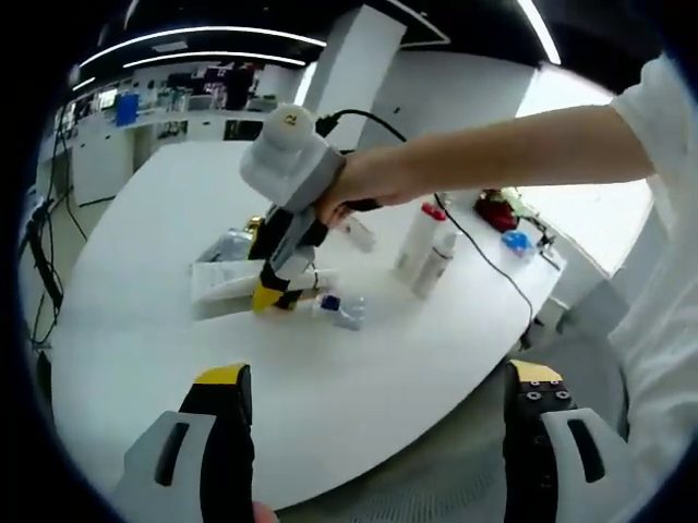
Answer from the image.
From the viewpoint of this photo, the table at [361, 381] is 22 cm away.
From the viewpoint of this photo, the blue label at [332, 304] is 28 cm away.
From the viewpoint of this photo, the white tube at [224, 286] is 22 cm away.
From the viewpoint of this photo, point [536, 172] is 13 cm away.
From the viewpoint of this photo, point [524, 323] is 41 cm away.
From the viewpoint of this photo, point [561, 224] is 164 cm away.
